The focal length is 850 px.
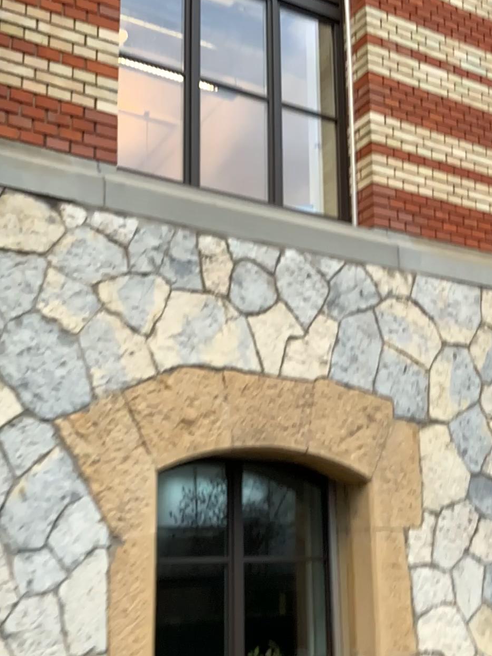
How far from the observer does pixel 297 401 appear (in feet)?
15.2

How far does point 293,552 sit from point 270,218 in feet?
6.33

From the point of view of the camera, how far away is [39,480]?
384cm

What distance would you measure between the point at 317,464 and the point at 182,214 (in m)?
1.56

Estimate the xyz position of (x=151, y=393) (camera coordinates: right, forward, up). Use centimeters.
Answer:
(-47, 421, -32)

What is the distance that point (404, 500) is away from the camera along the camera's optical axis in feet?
15.8

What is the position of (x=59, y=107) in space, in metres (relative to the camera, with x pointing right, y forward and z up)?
(-0.96, 4.49, 1.14)

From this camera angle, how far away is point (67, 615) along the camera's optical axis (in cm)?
373

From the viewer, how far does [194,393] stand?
14.2 ft

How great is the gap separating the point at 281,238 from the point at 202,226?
1.64ft

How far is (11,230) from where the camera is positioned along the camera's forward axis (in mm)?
4095

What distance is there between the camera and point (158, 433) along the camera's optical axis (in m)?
4.18

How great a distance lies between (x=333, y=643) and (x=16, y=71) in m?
3.53

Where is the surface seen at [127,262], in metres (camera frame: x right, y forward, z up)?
(-0.60, 4.35, 0.33)

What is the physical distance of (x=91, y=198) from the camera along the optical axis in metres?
4.36

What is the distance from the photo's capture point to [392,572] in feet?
15.3
